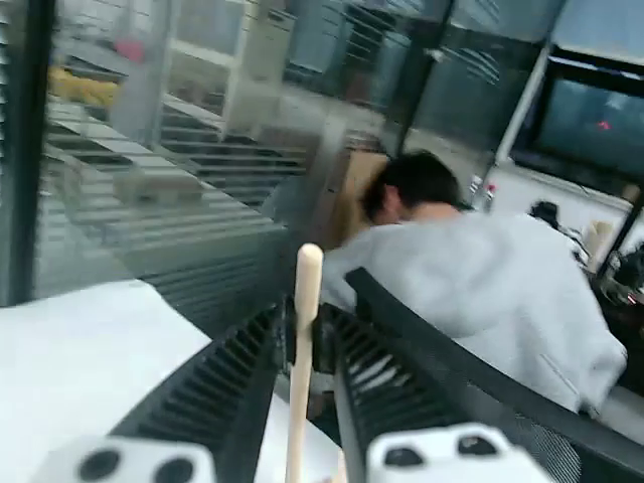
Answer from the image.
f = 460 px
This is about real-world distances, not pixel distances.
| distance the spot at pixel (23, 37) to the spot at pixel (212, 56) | 351 millimetres |
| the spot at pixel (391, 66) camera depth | 1199 millimetres |
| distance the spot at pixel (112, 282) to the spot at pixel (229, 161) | 319 millimetres |
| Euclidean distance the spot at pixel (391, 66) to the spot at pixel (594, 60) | 1278 millimetres |
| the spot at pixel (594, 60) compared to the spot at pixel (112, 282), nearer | the spot at pixel (112, 282) |
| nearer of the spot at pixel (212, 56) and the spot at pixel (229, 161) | the spot at pixel (212, 56) |
